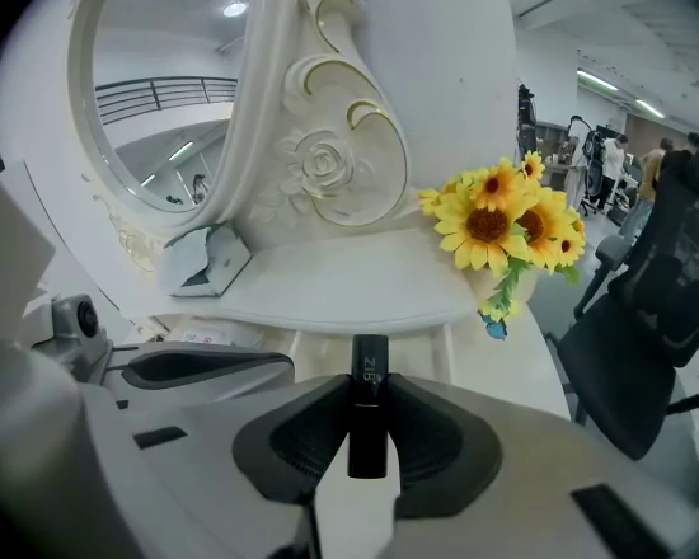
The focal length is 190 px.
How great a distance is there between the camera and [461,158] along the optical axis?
188 mm

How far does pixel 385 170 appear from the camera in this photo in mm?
184

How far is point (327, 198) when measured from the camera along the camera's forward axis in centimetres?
21.5

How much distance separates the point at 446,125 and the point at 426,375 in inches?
10.87

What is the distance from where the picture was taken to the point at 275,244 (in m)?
0.282

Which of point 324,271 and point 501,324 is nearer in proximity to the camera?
point 501,324

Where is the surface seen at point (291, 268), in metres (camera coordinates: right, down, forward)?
(-0.071, -0.013, 0.233)

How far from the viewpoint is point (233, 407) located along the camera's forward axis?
0.193 ft

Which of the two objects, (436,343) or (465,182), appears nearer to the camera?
(465,182)

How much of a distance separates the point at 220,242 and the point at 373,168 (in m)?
0.207

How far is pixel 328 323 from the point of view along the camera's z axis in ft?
0.526

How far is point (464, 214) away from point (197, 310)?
1.108 ft

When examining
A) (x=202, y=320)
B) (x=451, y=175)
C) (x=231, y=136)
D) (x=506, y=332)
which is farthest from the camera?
(x=202, y=320)

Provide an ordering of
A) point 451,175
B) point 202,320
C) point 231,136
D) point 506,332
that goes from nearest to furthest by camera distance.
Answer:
point 506,332, point 231,136, point 451,175, point 202,320

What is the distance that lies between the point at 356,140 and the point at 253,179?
0.129 metres

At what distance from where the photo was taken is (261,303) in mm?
200

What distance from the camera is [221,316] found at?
0.706 ft

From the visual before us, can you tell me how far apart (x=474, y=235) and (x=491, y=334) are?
0.282 feet

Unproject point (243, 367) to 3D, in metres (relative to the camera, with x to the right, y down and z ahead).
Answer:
(-0.057, 0.046, 0.091)

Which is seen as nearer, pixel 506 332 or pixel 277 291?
pixel 506 332

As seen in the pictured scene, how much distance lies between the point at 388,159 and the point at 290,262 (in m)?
0.167

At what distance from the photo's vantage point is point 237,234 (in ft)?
0.847

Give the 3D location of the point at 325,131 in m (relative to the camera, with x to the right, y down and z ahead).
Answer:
(-0.026, -0.147, 0.165)
